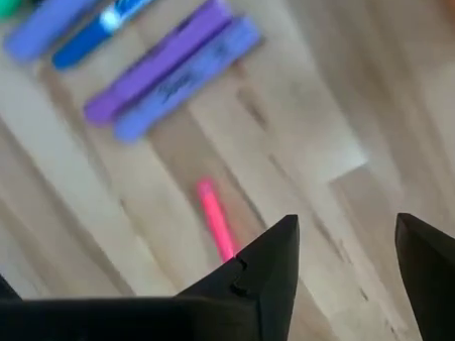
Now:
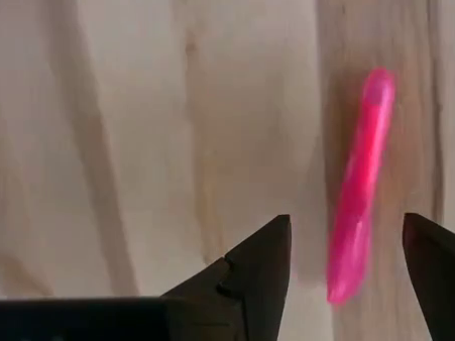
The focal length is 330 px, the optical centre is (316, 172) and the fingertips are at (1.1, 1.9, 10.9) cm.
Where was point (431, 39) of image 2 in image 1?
[215, 153]
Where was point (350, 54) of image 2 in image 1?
[187, 175]
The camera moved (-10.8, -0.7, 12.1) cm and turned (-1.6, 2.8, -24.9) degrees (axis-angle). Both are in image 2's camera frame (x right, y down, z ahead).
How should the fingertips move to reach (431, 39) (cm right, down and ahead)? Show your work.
Same point in image 1: (215, 153)
Lens distortion: small
Corrected for the turn = (215, 153) rotated by (1.6, -2.8, 24.9) degrees = (217, 99)
Shift in x = 217 - 431 = -214 px
Pixels from centre = 217 - 316 = -99 px
Depth = (focal length * move right - pixels from centre * move ahead) / shift = (330 * (-10.8) - (-99) * 12.1) / (-214) = (-3564 - (-1197.9)) / (-214) = -2366.1 / (-214) = 11.1 cm
Right of the camera = (x - centre x) * depth / focal length = (431 - 316) * 11.1 / 330 = 3.9 cm
Down from the camera = (y - centre y) * depth / focal length = (39 - 172) * 11.1 / 330 = -4.5 cm
Offset = (right, down, depth) - fingertips = (3.9, -4.5, 11.1) - (1.1, 1.9, 10.9) = (2.8, -6.4, 0.2) cm
Would closing now pinch that exact spot? no
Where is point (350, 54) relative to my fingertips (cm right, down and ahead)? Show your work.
Same point in image 1: (187, 175)
Lens distortion: small
Corrected for the turn = (187, 175) rotated by (1.6, -2.8, 24.9) degrees = (181, 107)
Shift in x = 181 - 350 = -169 px
Pixels from centre = 181 - 316 = -135 px
Depth = (focal length * move right - pixels from centre * move ahead) / shift = (330 * (-10.8) - (-135) * 12.1) / (-169) = (-3564 - (-1633.5)) / (-169) = -1930.5 / (-169) = 11.4 cm
Right of the camera = (x - centre x) * depth / focal length = (350 - 316) * 11.4 / 330 = 1.2 cm
Down from the camera = (y - centre y) * depth / focal length = (54 - 172) * 11.4 / 330 = -4.1 cm
Offset = (right, down, depth) - fingertips = (1.2, -4.1, 11.4) - (1.1, 1.9, 10.9) = (0.1, -6.0, 0.5) cm
Would closing now pinch that exact spot? no
